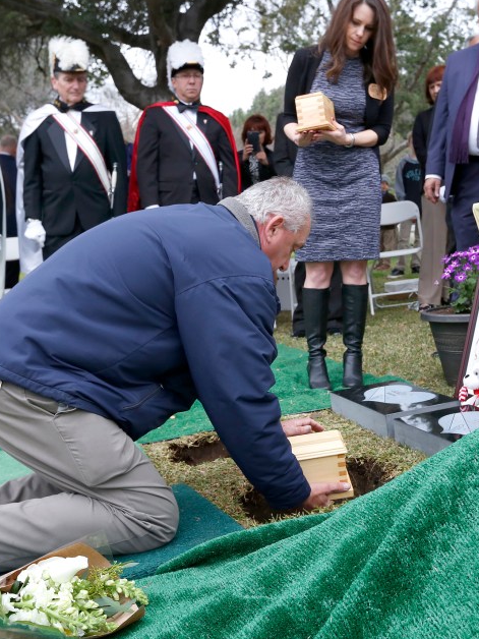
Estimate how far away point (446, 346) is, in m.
3.989
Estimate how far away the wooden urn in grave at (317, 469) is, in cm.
260.0
